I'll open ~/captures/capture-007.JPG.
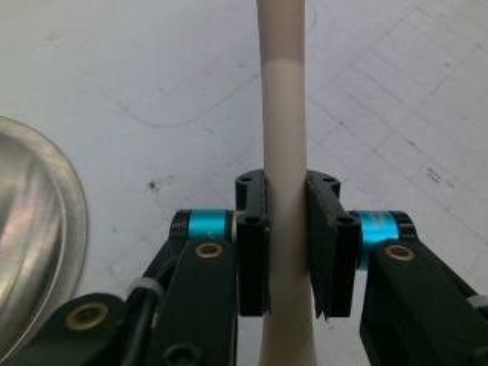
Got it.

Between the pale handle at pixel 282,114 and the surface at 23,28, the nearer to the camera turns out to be the pale handle at pixel 282,114.
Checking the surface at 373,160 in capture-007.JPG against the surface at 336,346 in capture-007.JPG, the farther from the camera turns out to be the surface at 373,160 in capture-007.JPG.
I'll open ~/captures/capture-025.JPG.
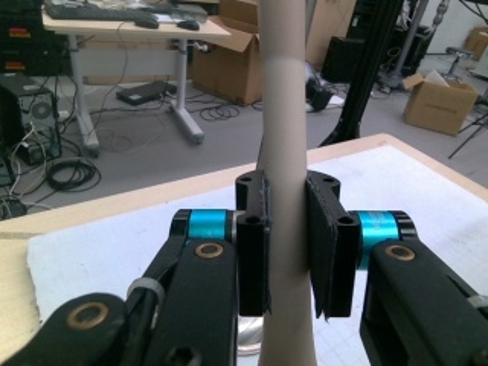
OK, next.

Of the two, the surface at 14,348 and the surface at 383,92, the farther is the surface at 383,92.
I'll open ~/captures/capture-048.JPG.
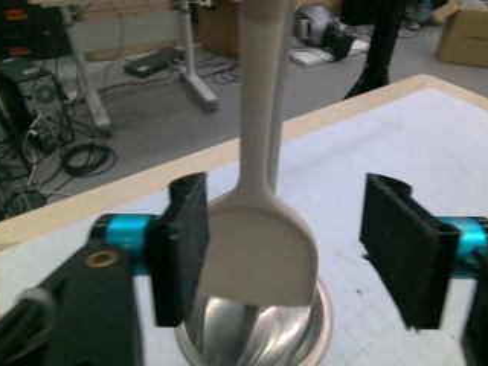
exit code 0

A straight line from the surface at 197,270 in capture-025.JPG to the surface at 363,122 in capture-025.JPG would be 292.2 cm long.
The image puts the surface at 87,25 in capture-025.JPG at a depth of 137.8 cm.
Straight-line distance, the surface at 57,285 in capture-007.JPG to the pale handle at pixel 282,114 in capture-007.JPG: 12.1 cm.
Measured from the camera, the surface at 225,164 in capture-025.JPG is 185.7 cm away.
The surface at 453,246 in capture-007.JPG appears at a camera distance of 15.8 cm.
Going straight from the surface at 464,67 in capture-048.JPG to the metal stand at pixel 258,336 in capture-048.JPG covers 294.7 cm.
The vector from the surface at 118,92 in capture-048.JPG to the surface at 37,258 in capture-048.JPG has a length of 184.3 cm.
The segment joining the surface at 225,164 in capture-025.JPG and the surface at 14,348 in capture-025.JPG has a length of 154.7 cm.
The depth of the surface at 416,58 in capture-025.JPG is 374.3 cm.
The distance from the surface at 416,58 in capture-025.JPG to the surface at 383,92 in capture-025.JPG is 71.8 cm.
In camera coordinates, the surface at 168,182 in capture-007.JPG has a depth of 16.6 cm.
